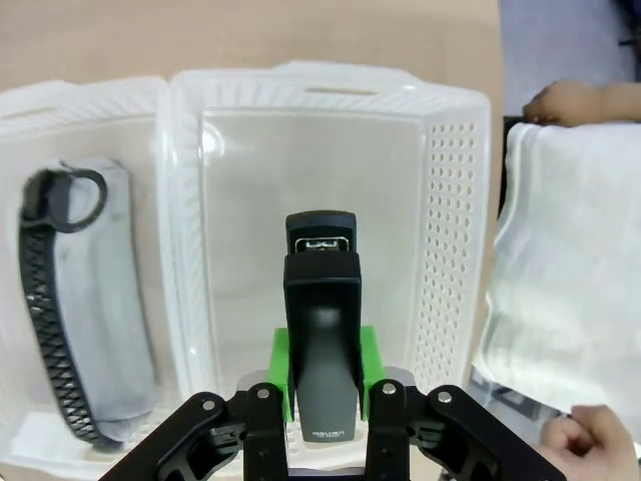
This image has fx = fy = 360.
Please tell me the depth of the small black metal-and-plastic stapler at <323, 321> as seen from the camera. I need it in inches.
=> About 4.6 in from the camera.
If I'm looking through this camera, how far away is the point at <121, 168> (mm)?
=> It's 232 mm away.
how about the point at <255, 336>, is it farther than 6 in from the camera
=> yes
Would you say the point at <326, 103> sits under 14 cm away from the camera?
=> no
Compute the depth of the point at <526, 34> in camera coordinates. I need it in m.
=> It's about 1.132 m away.
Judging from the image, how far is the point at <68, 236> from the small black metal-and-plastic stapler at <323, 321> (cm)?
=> Approximately 17.3 cm.
